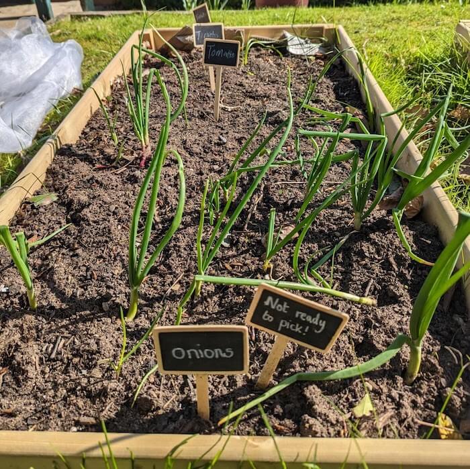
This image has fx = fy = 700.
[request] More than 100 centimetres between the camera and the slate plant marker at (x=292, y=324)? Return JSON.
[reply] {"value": false}
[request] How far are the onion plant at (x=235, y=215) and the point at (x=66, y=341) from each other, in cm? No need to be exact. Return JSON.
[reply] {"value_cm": 23}
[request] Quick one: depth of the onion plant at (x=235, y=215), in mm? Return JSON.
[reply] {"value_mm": 707}
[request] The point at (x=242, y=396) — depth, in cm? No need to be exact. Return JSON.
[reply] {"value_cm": 68}
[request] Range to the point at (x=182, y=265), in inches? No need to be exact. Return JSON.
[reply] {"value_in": 33}
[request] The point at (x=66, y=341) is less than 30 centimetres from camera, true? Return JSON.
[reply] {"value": false}
